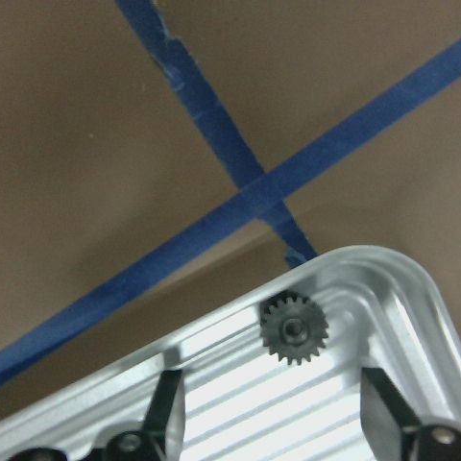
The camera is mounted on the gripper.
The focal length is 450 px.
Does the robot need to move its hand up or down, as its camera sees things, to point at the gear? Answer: up
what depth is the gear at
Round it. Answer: 14 cm
